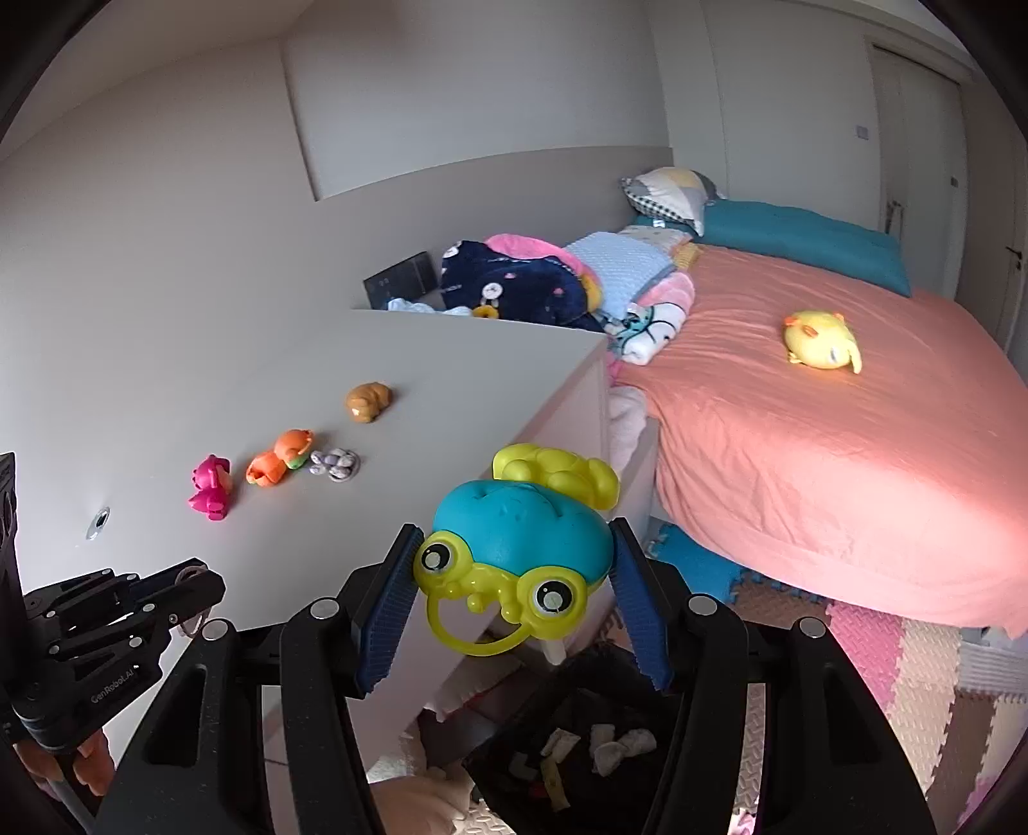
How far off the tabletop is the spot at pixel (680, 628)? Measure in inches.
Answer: 4.5
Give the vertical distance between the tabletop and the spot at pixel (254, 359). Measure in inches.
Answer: 0.7
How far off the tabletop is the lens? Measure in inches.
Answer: 7.8
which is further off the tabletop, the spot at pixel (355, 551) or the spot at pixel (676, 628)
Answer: spot at pixel (676, 628)
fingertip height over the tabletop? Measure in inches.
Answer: 3.5
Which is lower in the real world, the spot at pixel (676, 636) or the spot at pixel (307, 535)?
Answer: spot at pixel (307, 535)
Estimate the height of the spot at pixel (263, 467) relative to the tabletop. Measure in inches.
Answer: 0.7
